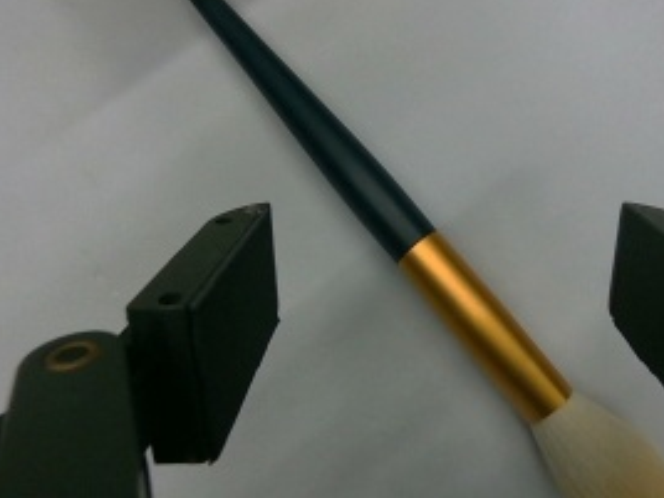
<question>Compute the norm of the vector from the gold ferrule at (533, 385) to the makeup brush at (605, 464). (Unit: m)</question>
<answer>It's about 0.021 m.</answer>
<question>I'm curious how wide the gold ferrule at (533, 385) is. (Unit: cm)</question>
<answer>Looks like 1.2 cm.</answer>
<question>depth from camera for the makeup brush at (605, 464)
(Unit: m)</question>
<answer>Roughly 0.112 m.</answer>
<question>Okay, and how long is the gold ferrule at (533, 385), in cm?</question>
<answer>4.7 cm, roughly.</answer>
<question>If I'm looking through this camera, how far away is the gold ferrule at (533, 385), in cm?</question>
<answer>11.7 cm.</answer>
